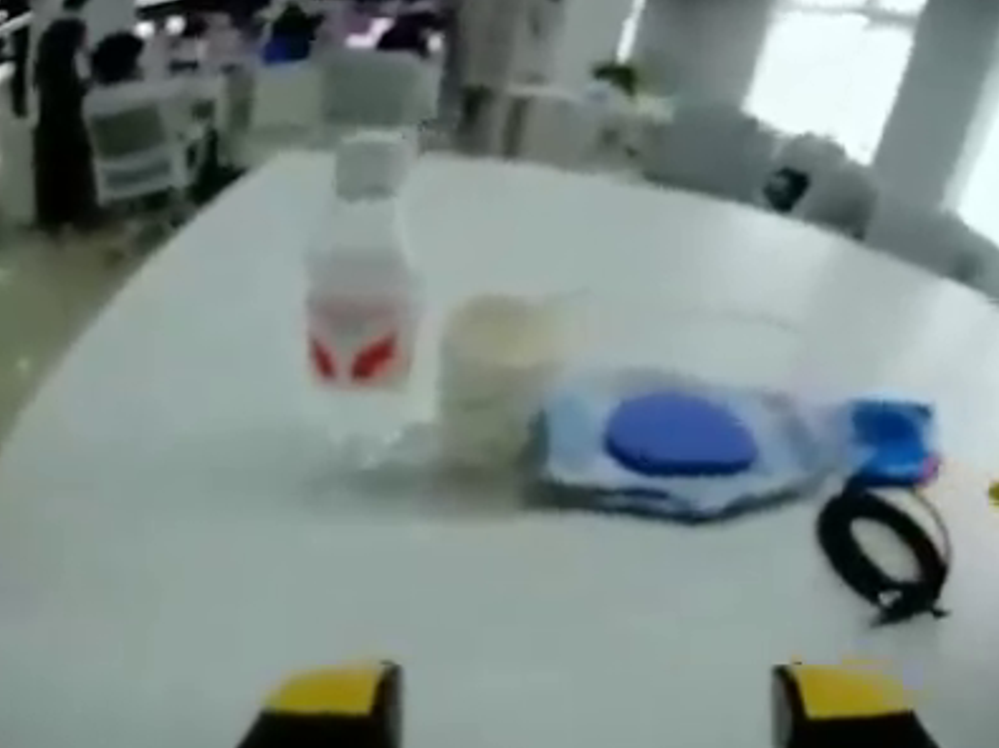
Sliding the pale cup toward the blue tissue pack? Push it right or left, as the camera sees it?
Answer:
Right.
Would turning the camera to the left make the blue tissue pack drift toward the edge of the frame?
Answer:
Yes.
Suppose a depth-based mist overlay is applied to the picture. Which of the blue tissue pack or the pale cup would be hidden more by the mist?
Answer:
The blue tissue pack.
